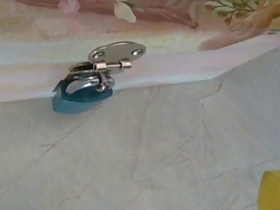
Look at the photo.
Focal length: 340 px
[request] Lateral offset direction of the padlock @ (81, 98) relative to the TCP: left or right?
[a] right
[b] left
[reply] b
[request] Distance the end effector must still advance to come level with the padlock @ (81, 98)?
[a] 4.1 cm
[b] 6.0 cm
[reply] b
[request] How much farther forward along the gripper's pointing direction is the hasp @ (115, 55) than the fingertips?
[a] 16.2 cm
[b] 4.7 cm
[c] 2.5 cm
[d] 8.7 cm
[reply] b
